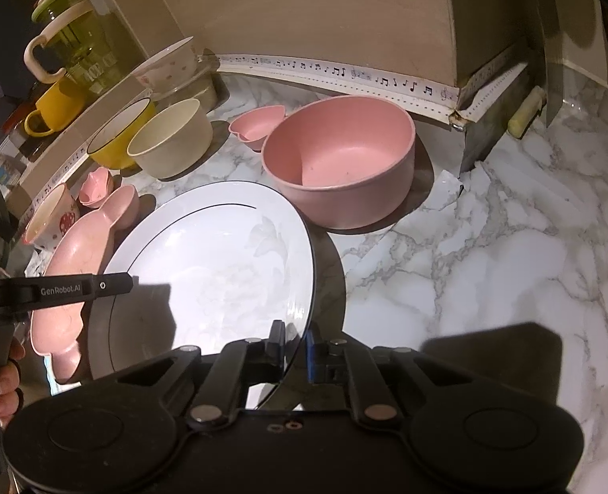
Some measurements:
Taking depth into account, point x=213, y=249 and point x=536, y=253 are 24.4 centimeters apart.
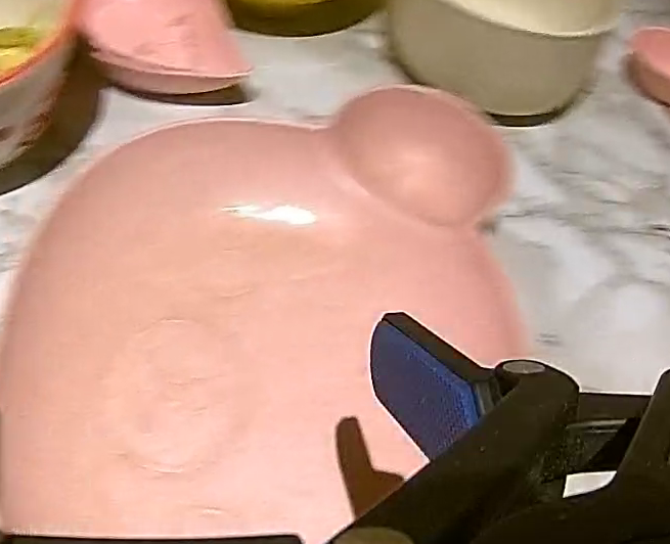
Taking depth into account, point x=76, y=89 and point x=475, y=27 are 17.7 centimeters apart.
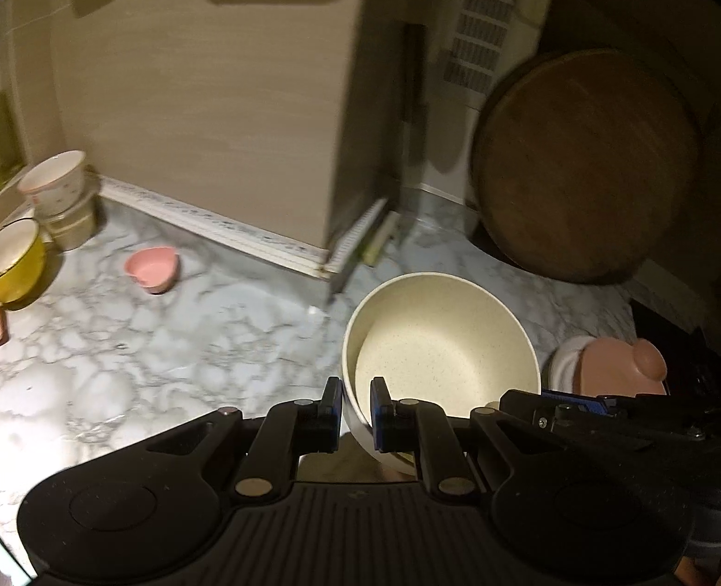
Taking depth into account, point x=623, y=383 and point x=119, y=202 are 74.0 centimeters apart.
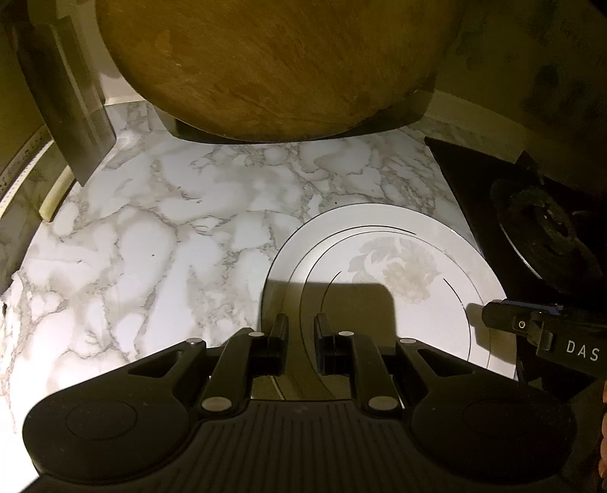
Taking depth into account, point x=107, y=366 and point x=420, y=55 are 43.6 centimeters apart.
